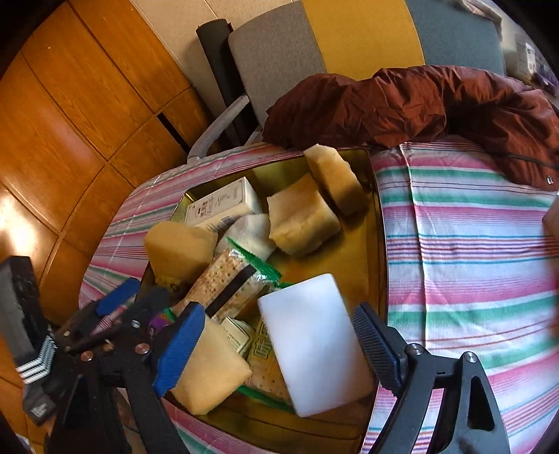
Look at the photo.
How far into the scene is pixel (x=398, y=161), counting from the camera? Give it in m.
0.234

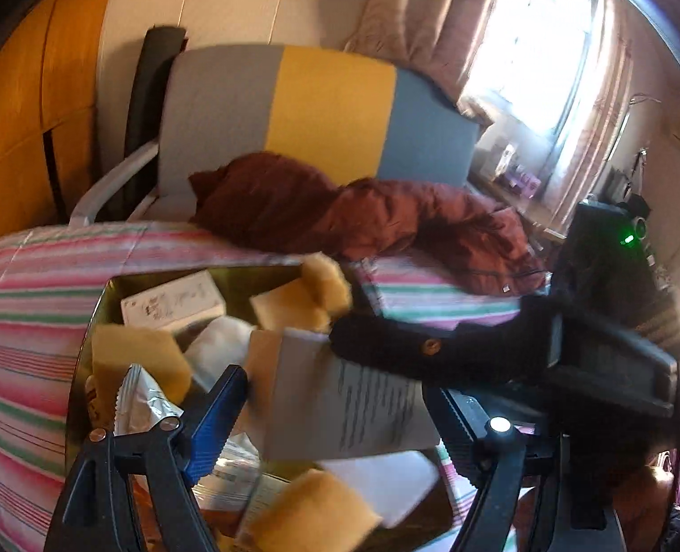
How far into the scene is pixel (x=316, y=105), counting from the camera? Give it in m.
0.727

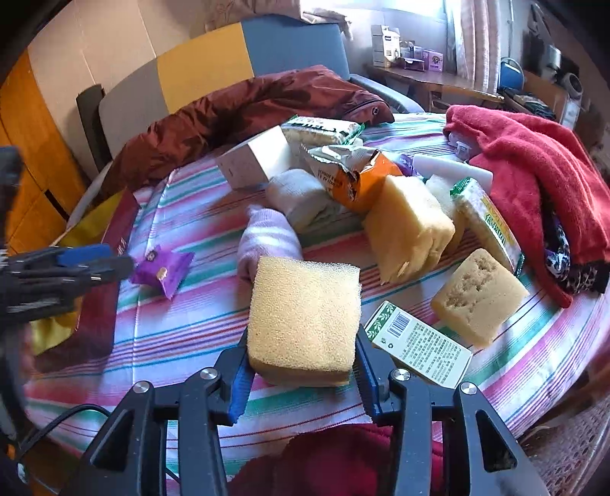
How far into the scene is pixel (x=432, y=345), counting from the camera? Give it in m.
0.119

